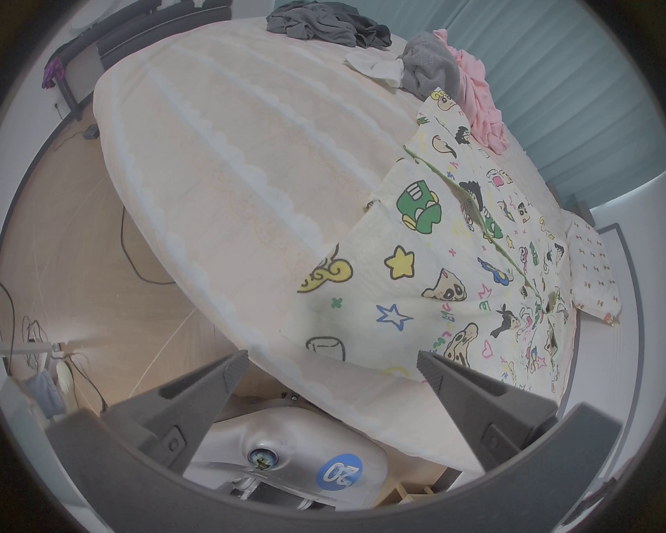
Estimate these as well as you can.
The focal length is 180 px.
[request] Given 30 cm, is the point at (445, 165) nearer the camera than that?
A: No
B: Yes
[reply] B
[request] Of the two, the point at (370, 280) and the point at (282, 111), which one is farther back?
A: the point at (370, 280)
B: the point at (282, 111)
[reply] B
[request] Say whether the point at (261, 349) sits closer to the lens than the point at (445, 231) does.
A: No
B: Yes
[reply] B
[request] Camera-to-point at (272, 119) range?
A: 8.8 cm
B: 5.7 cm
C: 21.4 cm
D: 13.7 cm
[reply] D
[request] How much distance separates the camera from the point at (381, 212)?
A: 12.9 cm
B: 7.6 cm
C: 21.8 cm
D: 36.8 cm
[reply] A
